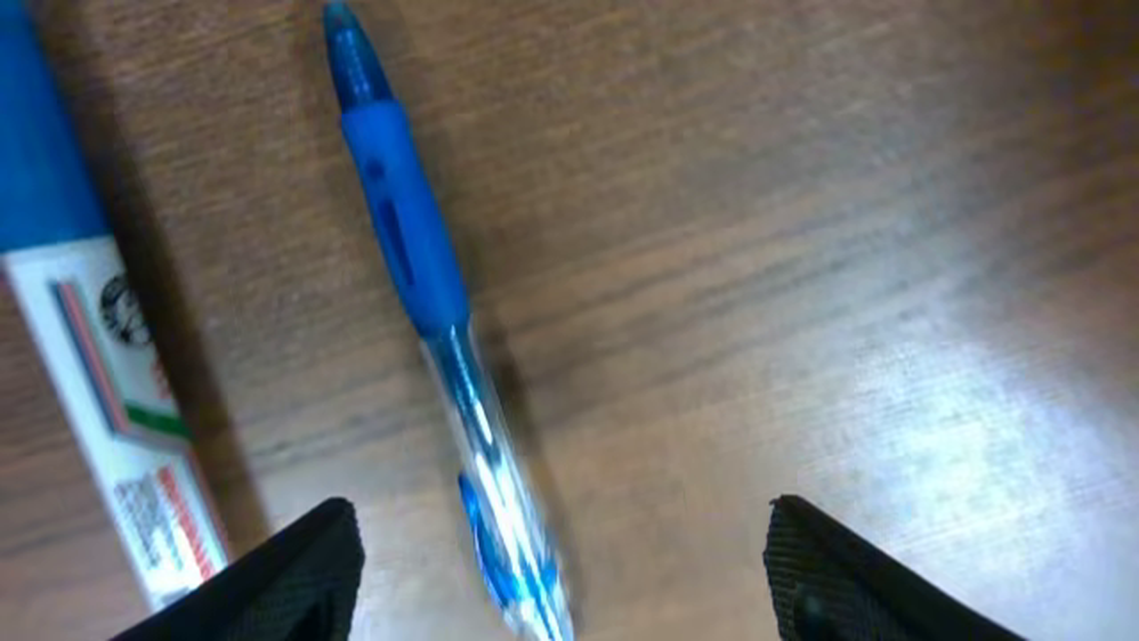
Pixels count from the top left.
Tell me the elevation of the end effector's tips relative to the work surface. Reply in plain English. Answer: The drop is 3.2 cm.
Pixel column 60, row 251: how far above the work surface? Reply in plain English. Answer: It's 1.5 cm up.
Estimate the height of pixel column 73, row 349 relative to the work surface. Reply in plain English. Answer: Its height is 1.7 cm.
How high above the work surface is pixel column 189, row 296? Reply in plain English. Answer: Its height is 0.0 cm.
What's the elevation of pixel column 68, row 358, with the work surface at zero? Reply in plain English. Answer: It's 1.7 cm up.
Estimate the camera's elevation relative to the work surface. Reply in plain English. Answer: It's 11.5 cm up.
